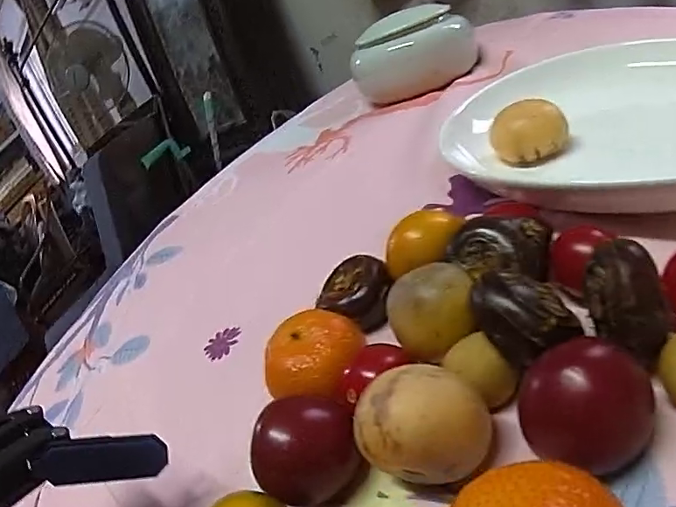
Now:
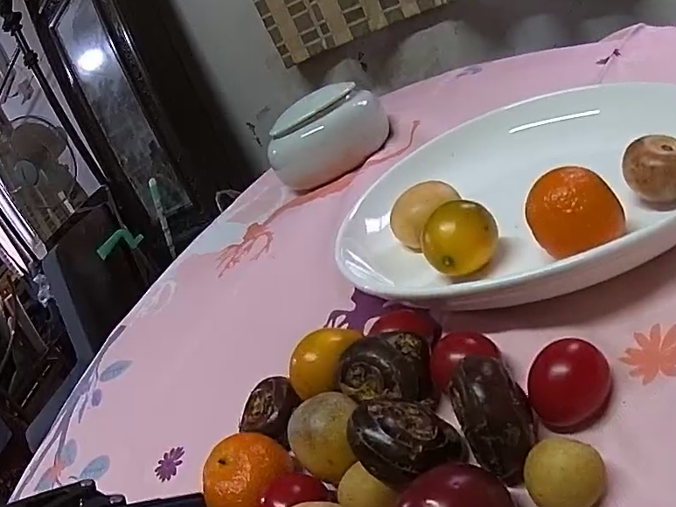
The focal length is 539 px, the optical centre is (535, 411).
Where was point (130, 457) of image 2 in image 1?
[175, 336]
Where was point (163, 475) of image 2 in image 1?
[213, 353]
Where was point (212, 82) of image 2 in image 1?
[281, 4]
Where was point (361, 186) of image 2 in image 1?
[456, 98]
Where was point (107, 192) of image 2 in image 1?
[158, 103]
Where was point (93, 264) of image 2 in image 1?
[135, 172]
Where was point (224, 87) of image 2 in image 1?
[292, 10]
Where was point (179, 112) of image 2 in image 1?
[244, 29]
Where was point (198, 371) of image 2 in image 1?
[263, 257]
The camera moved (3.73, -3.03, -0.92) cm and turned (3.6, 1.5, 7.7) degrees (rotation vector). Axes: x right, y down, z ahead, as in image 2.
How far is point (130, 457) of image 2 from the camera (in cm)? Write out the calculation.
Match in image 1: (175, 336)
Lens distortion: too large to triangulate
Estimated depth ≈ 30.2 cm
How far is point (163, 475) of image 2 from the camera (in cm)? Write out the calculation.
Match in image 1: (213, 353)
Lens distortion: too large to triangulate
Estimated depth ≈ 27.7 cm
